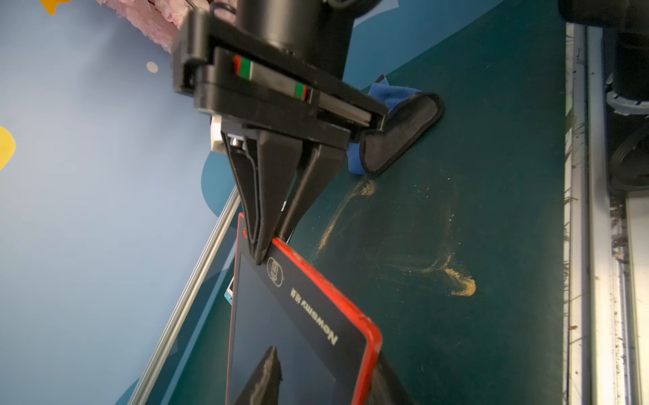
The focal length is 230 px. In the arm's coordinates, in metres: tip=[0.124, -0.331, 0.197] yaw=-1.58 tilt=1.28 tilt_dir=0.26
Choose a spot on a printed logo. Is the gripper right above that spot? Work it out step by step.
Printed logo: at (273, 267)
Spot straight below the gripper: (321, 347)
Error right in the picture ≈ -0.026 m
Error up in the picture ≈ 0.041 m
Picture right, in the arm's axes = (cos(yaw), sin(yaw)) = (cos(-1.58), sin(-1.58)) = (-0.009, -1.000)
Picture up, in the arm's axes = (-sin(yaw), cos(yaw)) = (1.000, -0.009)
Move = error right × picture right + error up × picture up = -0.026 × (-0.009, -1.000) + 0.041 × (1.000, -0.009) = (0.041, 0.026) m
Goal = tip + move = (0.124, -0.331) + (0.041, 0.026) = (0.165, -0.305) m
Length of the move = √(0.041² + 0.026²) = 0.049 m
Lined up (within 0.02 m)? 0.049 ≥ 0.02, so no
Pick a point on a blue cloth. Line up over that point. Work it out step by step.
Blue cloth: at (390, 95)
Spot straight below the gripper: (321, 347)
Error right in the picture ≈ 0.052 m
Error up in the picture ≈ 0.359 m
Picture right, in the arm's axes = (cos(yaw), sin(yaw)) = (cos(-1.58), sin(-1.58)) = (-0.009, -1.000)
Picture up, in the arm's axes = (-sin(yaw), cos(yaw)) = (1.000, -0.009)
Move = error right × picture right + error up × picture up = 0.052 × (-0.009, -1.000) + 0.359 × (1.000, -0.009) = (0.359, -0.055) m
Goal = tip + move = (0.124, -0.331) + (0.359, -0.055) = (0.483, -0.386) m
Length of the move = √(0.359² + (-0.055)²) = 0.363 m
Lined up before the move (within 0.02 m)? 0.363 ≥ 0.02, so no
